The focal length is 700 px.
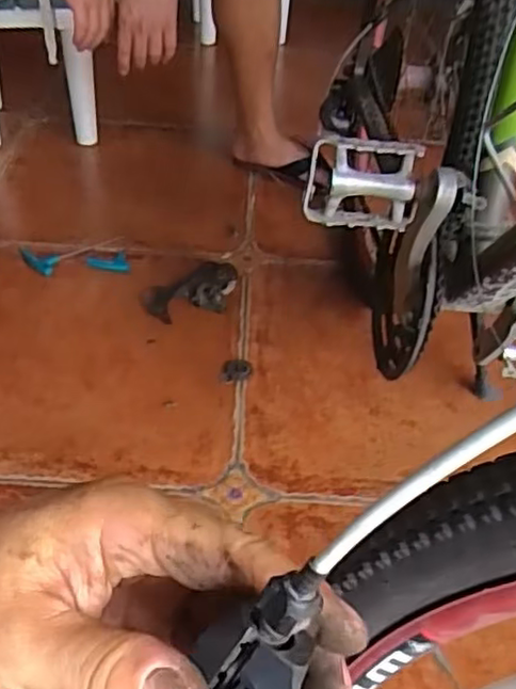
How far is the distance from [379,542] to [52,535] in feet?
0.48

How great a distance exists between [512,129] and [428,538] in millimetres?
469

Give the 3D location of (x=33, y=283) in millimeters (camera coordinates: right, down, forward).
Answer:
(-351, -94, 1085)

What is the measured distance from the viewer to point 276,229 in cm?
126.7

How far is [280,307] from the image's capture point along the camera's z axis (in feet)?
3.52

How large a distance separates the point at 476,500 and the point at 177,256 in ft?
3.08

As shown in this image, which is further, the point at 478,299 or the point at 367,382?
the point at 367,382

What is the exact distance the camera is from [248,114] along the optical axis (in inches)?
52.15

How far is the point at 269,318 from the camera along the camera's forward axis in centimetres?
105.6

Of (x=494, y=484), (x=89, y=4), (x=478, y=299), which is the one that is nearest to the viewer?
(x=494, y=484)

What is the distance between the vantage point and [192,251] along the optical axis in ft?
3.94

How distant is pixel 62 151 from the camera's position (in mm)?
1398

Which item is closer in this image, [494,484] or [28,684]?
[28,684]

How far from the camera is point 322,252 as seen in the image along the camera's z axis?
3.988 feet

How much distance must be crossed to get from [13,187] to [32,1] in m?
0.32

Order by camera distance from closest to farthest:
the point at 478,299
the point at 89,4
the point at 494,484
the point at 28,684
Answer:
1. the point at 28,684
2. the point at 494,484
3. the point at 478,299
4. the point at 89,4

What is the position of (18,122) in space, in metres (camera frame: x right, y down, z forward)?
(-0.503, -0.464, 1.469)

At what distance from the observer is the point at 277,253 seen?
1212 millimetres

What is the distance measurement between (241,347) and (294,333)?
3.20 inches

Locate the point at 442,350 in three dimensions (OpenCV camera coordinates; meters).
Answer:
(0.273, 0.010, 1.049)

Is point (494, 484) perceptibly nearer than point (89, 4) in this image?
Yes

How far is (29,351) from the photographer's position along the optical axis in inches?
36.83

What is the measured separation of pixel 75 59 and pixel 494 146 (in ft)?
2.82
